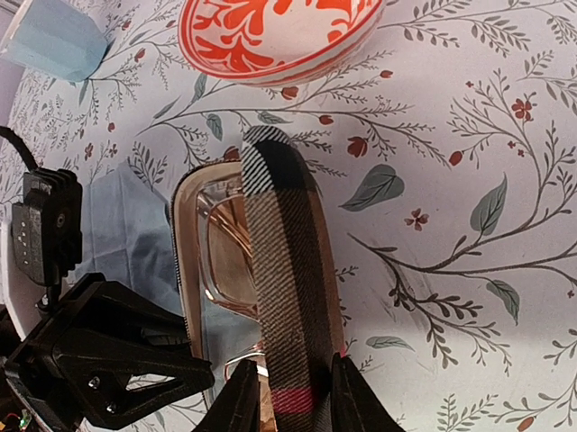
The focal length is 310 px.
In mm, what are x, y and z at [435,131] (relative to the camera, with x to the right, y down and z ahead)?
(76, -43, 144)

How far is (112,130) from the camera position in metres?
0.240

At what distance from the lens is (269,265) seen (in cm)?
8.4

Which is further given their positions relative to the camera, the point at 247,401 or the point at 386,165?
the point at 386,165

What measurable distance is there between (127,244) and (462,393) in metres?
0.242

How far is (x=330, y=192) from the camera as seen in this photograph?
0.161m

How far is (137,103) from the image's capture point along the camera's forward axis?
23.1 centimetres

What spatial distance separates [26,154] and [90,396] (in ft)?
0.461

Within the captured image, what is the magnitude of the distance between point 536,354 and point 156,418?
26.1 centimetres

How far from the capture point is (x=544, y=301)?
11.3 cm

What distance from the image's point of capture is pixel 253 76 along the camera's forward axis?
0.386 ft

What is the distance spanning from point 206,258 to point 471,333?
137 millimetres

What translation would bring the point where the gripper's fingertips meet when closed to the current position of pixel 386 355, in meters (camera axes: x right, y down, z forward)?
(0.048, 0.019, 0.047)

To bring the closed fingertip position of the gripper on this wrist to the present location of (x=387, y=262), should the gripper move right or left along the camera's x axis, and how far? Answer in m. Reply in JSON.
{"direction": "right", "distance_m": 0.047}

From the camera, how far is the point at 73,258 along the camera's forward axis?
13.1 centimetres

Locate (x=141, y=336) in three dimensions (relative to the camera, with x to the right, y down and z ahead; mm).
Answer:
(-95, 79, 172)

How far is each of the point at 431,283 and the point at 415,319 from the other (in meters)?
0.020

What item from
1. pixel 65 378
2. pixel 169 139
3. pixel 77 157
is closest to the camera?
pixel 65 378

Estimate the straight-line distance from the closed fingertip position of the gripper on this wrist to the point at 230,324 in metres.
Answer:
0.061

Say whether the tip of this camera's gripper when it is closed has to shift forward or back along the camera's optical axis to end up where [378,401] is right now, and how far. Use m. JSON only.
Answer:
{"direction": "back", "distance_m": 0.028}

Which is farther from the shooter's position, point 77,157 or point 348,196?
point 77,157

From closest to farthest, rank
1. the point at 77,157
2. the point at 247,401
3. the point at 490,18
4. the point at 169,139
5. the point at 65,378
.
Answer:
the point at 247,401
the point at 65,378
the point at 490,18
the point at 169,139
the point at 77,157

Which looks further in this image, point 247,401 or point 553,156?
point 553,156

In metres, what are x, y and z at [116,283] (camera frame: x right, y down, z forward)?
(-0.108, 0.043, 0.168)

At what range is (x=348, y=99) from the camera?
16.3 centimetres

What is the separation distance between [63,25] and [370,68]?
0.286 m

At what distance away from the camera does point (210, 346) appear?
0.474 ft
